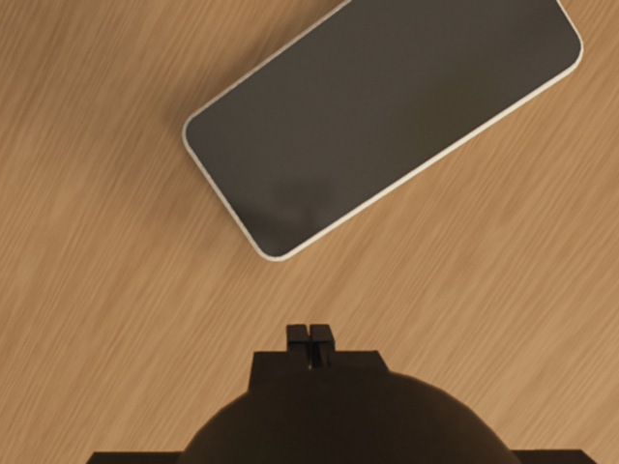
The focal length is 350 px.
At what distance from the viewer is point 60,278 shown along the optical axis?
6.47 inches

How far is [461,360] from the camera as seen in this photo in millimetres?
173

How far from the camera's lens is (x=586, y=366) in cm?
17.5

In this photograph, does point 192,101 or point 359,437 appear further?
point 192,101

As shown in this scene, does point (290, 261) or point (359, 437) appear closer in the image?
point (359, 437)

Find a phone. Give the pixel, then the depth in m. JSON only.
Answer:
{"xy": [369, 106], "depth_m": 0.152}

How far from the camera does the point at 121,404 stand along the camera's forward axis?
17.2 cm

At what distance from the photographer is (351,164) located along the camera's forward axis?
0.506 feet

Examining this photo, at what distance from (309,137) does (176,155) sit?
6.3cm

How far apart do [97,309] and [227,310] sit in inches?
2.62

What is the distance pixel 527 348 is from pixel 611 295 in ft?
0.142

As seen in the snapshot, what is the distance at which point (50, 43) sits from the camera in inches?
6.02

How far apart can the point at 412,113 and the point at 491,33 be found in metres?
0.044

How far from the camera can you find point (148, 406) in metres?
0.172

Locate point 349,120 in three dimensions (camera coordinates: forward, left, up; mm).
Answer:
(152, -16, 48)

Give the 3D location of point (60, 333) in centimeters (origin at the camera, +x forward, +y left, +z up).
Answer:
(16.7, 12.7, -5.2)

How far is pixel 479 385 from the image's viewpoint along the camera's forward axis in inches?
6.88
